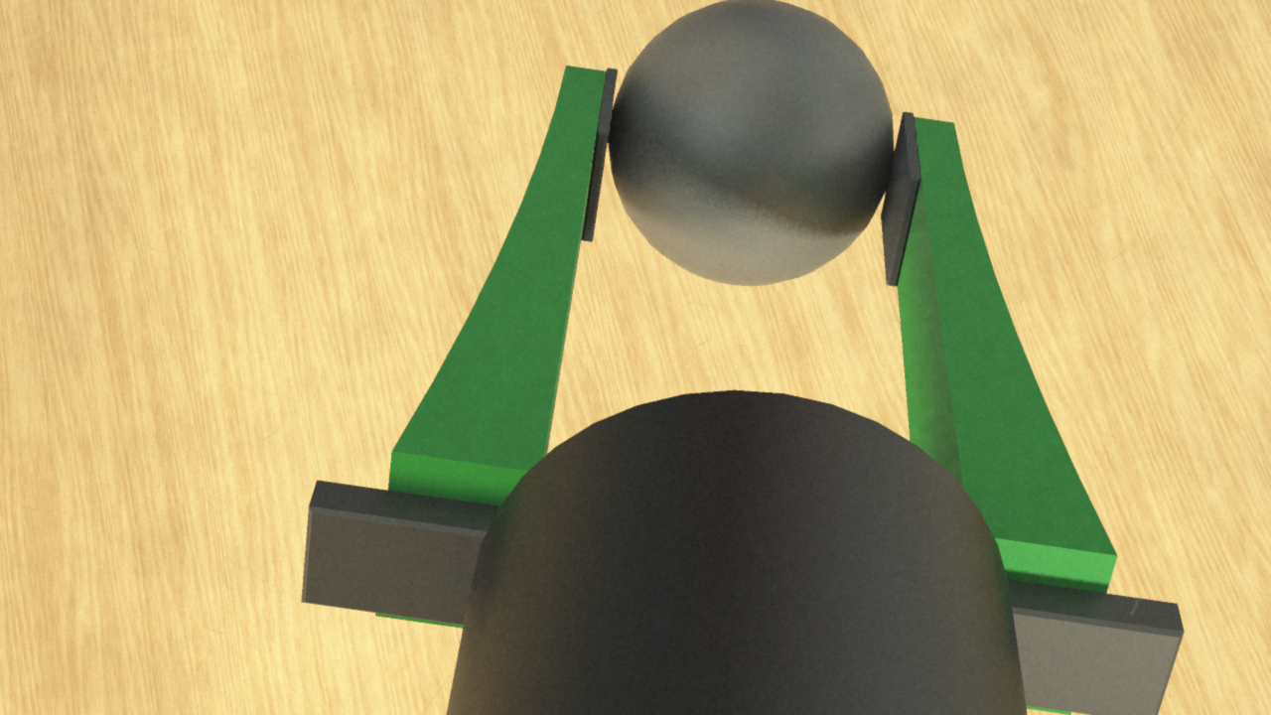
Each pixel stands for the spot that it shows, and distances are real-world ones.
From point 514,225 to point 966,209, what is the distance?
0.065m

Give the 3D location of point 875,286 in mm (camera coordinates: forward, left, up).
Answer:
(1563, -160, 47)

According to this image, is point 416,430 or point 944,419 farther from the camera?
point 944,419

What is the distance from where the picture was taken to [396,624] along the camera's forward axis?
1445 millimetres

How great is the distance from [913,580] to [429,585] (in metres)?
0.058

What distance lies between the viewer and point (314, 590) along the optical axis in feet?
0.819

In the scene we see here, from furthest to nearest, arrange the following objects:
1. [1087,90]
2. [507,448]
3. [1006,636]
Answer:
[1087,90] → [507,448] → [1006,636]

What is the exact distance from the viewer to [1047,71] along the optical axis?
5.416 feet

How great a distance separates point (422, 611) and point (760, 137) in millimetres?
107

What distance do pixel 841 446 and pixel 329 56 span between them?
147.6cm

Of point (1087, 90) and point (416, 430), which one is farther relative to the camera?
point (1087, 90)

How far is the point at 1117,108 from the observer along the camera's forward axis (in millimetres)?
1633

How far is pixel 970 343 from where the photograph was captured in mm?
287

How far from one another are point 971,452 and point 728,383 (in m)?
1.263

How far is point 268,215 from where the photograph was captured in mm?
1599

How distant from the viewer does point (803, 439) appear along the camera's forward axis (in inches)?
8.95

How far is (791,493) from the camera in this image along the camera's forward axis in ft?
0.717

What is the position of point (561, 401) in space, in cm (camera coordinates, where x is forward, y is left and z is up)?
(152.2, 4.8, -2.9)

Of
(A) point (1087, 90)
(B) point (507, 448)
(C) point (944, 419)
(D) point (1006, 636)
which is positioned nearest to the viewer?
(D) point (1006, 636)

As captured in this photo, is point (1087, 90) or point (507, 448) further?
point (1087, 90)

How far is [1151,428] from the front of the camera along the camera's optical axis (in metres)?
1.505

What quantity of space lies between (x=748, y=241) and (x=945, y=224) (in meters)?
0.033

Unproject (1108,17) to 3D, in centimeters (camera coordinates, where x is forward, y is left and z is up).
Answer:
(167.4, -33.8, 24.3)
